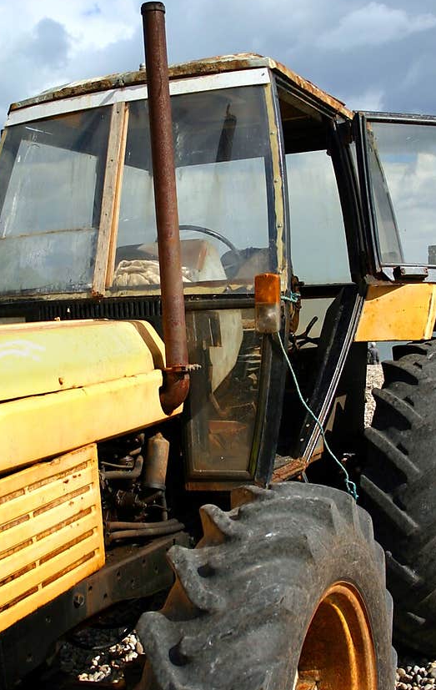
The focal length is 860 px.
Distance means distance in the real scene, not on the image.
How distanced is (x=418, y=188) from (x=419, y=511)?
6.04 ft

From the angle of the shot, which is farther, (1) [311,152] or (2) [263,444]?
(1) [311,152]

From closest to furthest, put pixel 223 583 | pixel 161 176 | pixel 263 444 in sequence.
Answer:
pixel 223 583 → pixel 161 176 → pixel 263 444

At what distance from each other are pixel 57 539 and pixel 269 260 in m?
1.37

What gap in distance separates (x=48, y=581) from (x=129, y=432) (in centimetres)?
67

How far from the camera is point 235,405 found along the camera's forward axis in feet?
10.4

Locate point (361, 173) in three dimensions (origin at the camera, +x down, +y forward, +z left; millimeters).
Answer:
(-818, 4187, -687)

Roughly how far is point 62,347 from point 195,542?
1.04 metres

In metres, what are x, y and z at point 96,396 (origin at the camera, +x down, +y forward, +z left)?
(0.15, 2.57, 0.36)

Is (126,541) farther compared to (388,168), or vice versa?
(388,168)

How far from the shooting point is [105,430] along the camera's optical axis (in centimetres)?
261

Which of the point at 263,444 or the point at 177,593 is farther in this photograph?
the point at 263,444

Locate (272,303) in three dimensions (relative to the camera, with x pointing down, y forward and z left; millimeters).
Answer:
(-141, 2937, -183)

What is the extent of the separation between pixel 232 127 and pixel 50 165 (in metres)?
0.81

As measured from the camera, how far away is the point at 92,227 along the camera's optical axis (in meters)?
3.35

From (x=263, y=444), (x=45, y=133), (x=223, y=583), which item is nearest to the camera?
(x=223, y=583)

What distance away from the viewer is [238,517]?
2293mm

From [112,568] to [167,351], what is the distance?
0.70 metres

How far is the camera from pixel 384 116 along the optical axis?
4173 mm

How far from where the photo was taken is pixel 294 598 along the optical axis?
2090mm

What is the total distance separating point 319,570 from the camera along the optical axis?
2.23 metres

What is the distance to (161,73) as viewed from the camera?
8.70 feet

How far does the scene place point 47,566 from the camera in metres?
2.31
